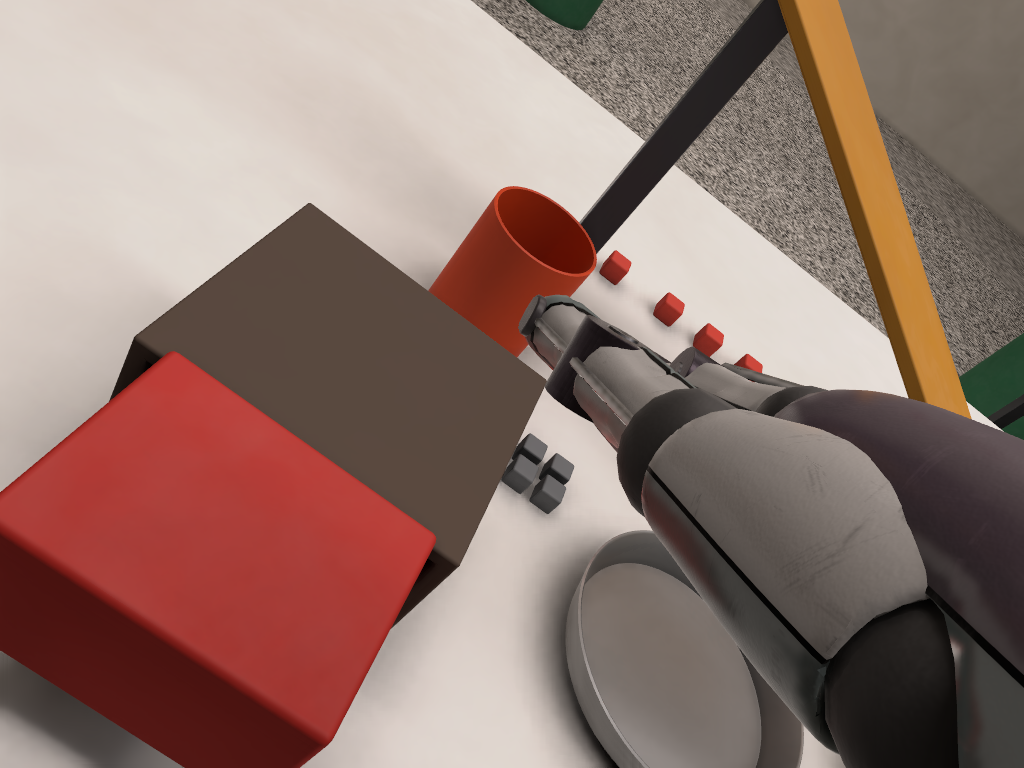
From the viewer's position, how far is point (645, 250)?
1.039m

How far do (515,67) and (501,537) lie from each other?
800 millimetres

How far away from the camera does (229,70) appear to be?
2.566 feet

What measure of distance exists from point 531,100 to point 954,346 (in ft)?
13.261

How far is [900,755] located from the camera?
2.84 inches

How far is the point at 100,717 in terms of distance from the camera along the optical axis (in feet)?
1.302

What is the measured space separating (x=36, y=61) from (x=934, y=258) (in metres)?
5.644

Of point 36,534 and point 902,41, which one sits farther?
point 902,41

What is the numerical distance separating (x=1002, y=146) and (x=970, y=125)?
0.340m

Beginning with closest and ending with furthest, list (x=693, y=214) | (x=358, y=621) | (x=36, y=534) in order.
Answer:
(x=36, y=534)
(x=358, y=621)
(x=693, y=214)

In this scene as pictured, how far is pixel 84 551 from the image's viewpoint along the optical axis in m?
0.287

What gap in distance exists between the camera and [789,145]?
16.546ft

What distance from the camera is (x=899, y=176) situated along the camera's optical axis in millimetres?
6228

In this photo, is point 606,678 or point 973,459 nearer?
point 973,459

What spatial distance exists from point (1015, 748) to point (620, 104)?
13.282 ft

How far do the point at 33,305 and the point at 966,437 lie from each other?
1.816ft

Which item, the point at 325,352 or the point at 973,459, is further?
the point at 325,352

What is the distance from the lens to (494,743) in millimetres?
504

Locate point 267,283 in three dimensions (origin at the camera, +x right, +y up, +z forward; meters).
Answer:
(-0.127, 0.052, 0.423)

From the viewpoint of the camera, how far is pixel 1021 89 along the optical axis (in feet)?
22.349

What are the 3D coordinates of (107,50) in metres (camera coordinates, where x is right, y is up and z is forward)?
(-0.350, 0.289, 0.702)

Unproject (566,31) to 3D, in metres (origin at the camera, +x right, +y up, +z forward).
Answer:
(0.273, 1.764, 4.059)

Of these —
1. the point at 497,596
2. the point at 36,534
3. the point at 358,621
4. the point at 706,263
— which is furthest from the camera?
the point at 706,263
